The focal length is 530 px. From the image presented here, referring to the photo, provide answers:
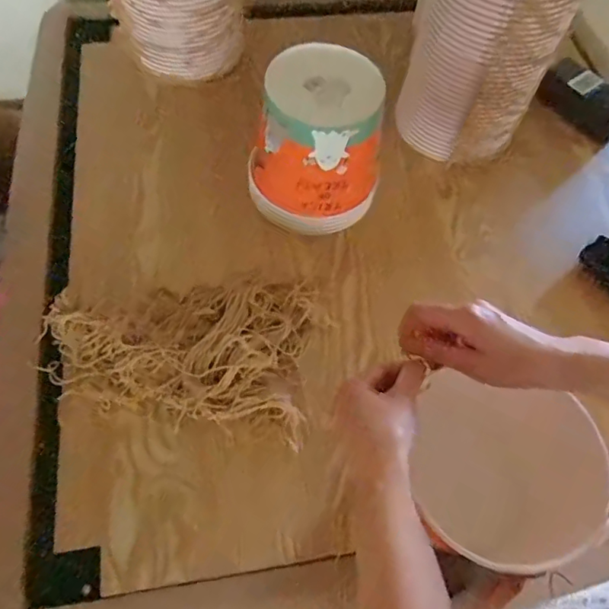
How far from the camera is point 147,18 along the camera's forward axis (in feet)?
2.263

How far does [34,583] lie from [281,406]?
0.271 meters

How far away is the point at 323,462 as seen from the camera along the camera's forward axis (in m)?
0.543

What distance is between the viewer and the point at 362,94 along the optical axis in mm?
555

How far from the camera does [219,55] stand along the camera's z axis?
766 mm

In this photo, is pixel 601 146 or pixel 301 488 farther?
pixel 601 146

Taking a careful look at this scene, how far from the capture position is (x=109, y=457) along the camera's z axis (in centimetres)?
52.8

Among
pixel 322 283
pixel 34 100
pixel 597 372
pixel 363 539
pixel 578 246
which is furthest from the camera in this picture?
pixel 34 100

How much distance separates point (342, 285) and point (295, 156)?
165 mm

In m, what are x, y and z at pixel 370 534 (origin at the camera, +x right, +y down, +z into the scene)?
(0.063, 0.222, 0.515)

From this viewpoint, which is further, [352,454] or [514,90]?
[514,90]

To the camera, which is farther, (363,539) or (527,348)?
(363,539)

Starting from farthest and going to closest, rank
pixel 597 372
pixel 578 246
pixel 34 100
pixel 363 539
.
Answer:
pixel 34 100 > pixel 578 246 > pixel 363 539 > pixel 597 372

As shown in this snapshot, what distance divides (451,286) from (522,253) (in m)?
0.115

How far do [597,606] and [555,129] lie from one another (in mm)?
657

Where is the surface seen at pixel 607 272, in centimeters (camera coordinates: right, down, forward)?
(37.1, -3.9, 65.2)

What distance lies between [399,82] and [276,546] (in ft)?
2.468

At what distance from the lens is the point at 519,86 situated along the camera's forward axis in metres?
0.646

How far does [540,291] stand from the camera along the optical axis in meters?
0.668

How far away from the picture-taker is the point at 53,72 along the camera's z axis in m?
0.819

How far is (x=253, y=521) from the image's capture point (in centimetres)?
51.5

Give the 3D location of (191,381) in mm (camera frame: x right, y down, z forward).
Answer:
(-117, 79, 544)

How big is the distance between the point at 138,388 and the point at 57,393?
0.085 metres
